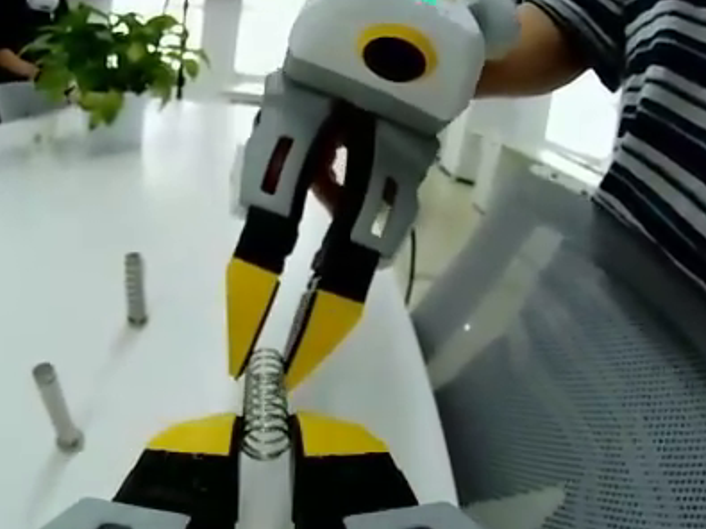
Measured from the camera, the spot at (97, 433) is 159mm away.
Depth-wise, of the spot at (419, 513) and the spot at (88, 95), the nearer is the spot at (419, 513).
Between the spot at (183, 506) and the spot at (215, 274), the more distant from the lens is the spot at (215, 274).
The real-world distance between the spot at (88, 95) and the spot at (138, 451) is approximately 689mm.
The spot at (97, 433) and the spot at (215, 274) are 196mm apart.
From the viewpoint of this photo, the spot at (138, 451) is 161mm away.
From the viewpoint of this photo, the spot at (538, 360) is 241mm away.
